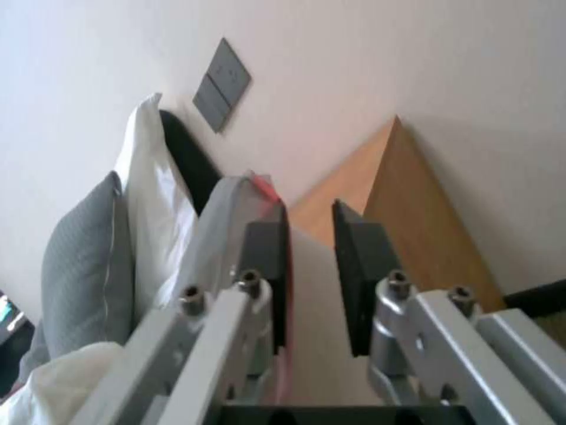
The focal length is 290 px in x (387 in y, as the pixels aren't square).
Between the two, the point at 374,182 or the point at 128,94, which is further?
the point at 128,94

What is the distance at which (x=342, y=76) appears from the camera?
1.842ft

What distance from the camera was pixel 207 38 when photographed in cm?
63.9

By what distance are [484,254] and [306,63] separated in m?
0.483

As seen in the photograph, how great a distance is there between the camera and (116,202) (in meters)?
0.659

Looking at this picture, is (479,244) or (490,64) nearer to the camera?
(490,64)

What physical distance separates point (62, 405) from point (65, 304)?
280mm

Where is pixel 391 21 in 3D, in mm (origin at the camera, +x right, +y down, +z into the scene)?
(187, -247, 488)

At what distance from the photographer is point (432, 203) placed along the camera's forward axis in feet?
1.685

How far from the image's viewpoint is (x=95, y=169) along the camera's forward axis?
106.4cm

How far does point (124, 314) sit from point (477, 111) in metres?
0.780

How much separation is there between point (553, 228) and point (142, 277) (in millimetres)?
869

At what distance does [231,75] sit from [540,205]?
2.141 ft

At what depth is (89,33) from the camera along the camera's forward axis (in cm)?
77.1

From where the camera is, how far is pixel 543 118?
18.27 inches

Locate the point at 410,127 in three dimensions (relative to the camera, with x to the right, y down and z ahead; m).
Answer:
(0.246, -0.123, 0.549)

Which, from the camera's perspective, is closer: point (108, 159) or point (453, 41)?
point (453, 41)

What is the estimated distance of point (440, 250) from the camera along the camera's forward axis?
1.563 ft

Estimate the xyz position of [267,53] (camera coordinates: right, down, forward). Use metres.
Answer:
(-0.032, -0.252, 0.601)

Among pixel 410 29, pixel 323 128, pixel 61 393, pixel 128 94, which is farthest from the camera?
pixel 128 94

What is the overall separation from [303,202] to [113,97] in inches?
24.49

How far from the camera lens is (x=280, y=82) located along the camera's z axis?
0.619 metres

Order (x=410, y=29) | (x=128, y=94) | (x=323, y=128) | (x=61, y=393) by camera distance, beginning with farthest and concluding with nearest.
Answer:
(x=128, y=94)
(x=323, y=128)
(x=410, y=29)
(x=61, y=393)
